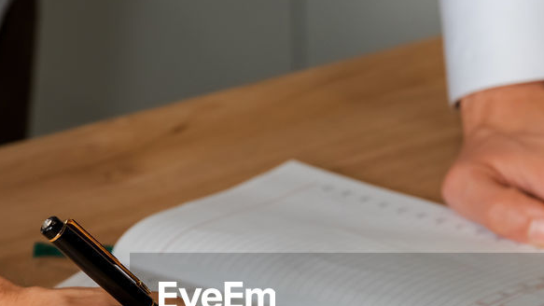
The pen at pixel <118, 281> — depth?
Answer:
68.2 cm
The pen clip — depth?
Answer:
67.8 cm
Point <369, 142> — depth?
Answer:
97.7 cm
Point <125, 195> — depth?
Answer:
92.4 cm
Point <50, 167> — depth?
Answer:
96.0 cm
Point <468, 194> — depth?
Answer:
86.9 cm
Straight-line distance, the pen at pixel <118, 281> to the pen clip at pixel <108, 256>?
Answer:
1.1 cm
